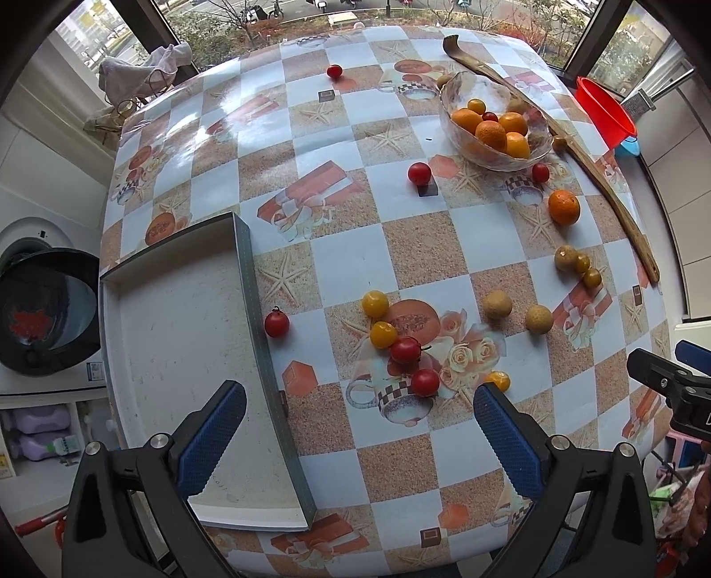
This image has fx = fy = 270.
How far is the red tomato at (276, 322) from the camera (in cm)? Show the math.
Real span ~ 2.3 cm
Opposite edges: (267, 334), (285, 313)
Span in pixels = sqrt((285 - 267)**2 + (334 - 313)**2) = 28 px
Depth = focal length * real span / span in pixels = 270 * 2.3 / 28 = 22.2 cm
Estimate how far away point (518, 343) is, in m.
0.219
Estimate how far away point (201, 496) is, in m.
0.212
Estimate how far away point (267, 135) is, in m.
0.262
